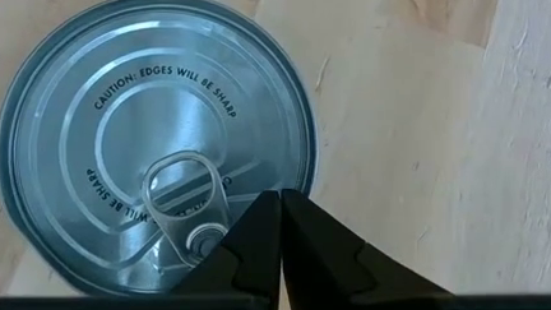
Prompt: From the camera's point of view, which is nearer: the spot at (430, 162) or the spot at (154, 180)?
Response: the spot at (154, 180)

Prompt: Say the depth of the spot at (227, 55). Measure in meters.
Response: 0.13 m

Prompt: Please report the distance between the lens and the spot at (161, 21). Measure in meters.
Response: 0.13 m

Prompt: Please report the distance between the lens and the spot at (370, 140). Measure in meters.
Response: 0.15 m

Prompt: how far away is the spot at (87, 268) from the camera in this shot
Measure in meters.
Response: 0.12 m

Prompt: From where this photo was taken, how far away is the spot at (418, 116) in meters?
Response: 0.15 m

